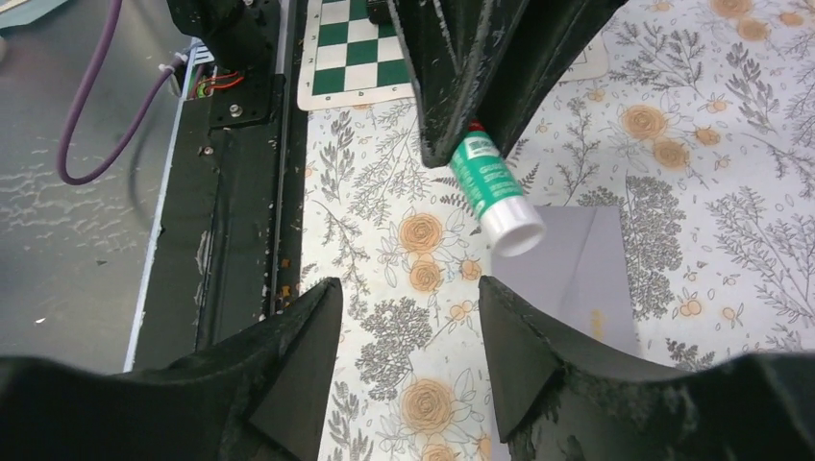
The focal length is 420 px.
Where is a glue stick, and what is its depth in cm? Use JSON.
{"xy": [513, 226], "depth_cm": 13.3}
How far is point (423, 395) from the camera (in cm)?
32.6
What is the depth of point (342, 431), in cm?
32.4
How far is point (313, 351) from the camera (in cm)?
11.0
